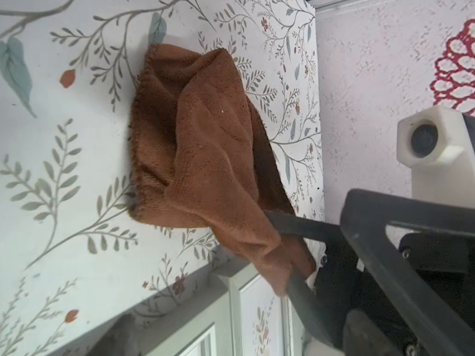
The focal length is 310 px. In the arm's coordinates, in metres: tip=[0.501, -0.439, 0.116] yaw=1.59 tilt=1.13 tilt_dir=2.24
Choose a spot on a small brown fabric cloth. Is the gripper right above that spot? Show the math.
Small brown fabric cloth: pixel (201, 145)
Spot straight below the gripper: (66, 280)
Gap right in the picture: about 0.051 m
Gap up in the picture: about 0.062 m
Picture right, in the arm's axes = (cos(yaw), sin(yaw)) = (cos(1.59), sin(1.59)) = (-0.019, 1.000)
Picture up, in the arm's axes = (-sin(yaw), cos(yaw)) = (-1.000, -0.019)
Move = gap right * picture right + gap up * picture up = 0.051 * (-0.019, 1.000) + 0.062 * (-1.000, -0.019) = (-0.063, 0.050) m
Target = tip + move = (0.501, -0.439) + (-0.063, 0.050) = (0.438, -0.389) m
Distance to move = sqrt((-0.063)^2 + 0.050^2) = 0.080 m
Lined up (within 0.02 m)? 0.080 >= 0.02, so no
